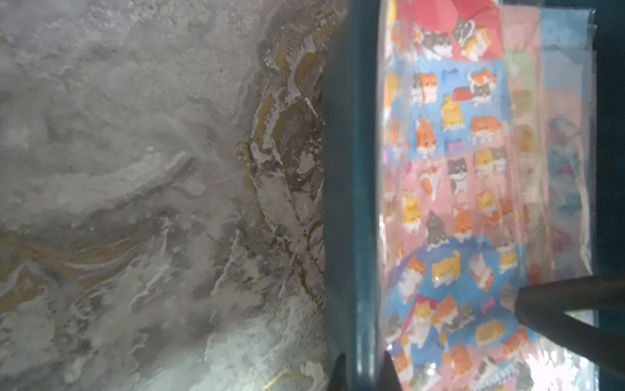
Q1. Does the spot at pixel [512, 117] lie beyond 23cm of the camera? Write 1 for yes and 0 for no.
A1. 0

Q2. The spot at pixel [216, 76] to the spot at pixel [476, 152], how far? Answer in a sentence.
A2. A straight line from the spot at pixel [216, 76] to the spot at pixel [476, 152] would be 10.0cm long.

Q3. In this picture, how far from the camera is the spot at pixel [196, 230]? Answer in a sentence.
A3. The camera sees the spot at pixel [196, 230] at a depth of 12.7cm.

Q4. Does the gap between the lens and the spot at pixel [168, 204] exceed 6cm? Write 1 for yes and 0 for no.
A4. 1

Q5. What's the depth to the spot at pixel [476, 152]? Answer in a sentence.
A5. The camera is separated from the spot at pixel [476, 152] by 12.4cm.

